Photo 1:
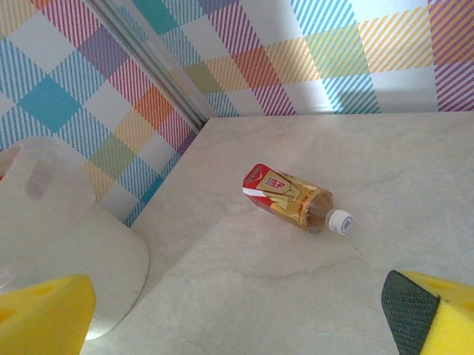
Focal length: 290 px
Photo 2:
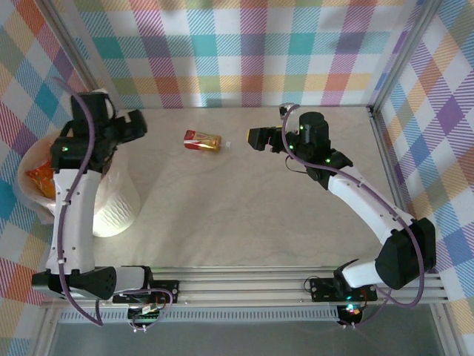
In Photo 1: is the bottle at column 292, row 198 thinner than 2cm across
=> No.
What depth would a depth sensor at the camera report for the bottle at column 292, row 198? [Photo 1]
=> 41.4cm.
